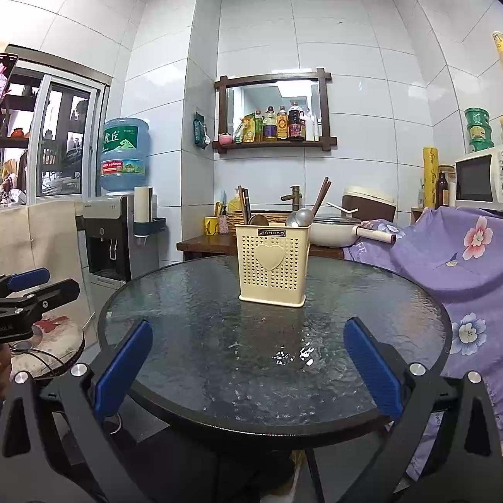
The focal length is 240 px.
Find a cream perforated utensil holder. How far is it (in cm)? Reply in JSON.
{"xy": [274, 252], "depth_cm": 44.3}
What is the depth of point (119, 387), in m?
0.07
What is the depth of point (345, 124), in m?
1.24
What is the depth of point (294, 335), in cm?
35.6
